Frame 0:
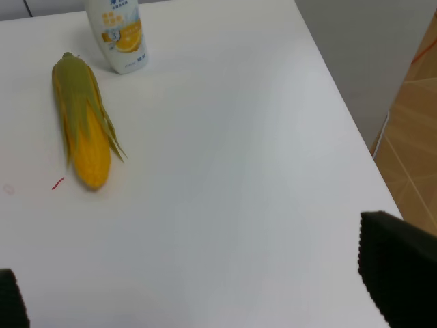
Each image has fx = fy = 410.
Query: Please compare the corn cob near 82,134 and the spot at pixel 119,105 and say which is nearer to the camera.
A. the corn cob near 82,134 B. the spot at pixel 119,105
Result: A
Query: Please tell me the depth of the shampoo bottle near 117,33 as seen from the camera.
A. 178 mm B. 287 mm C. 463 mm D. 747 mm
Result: C
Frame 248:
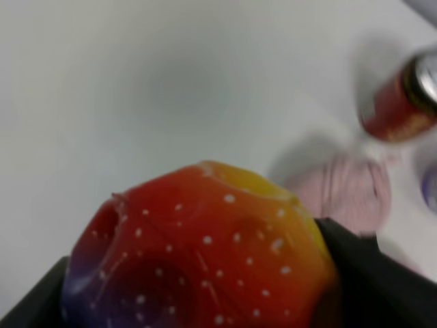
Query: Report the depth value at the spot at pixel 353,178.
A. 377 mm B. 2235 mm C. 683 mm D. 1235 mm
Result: A
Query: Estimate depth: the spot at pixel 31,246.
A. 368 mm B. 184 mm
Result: A
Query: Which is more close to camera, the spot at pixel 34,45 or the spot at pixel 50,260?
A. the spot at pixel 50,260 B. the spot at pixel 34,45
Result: A
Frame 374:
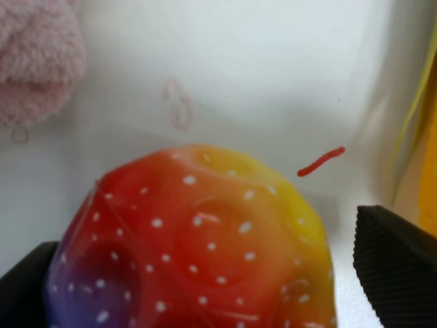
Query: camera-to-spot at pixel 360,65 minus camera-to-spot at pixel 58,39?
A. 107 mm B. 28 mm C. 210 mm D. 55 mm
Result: B
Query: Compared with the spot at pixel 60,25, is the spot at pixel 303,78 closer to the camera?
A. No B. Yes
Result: A
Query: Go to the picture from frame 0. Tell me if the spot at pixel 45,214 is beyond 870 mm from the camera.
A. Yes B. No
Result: B
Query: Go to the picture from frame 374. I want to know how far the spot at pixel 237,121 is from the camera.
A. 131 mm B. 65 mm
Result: A
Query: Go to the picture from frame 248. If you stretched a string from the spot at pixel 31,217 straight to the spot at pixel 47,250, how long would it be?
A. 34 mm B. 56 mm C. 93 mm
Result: A
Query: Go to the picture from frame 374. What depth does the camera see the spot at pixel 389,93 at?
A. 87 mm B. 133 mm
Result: B
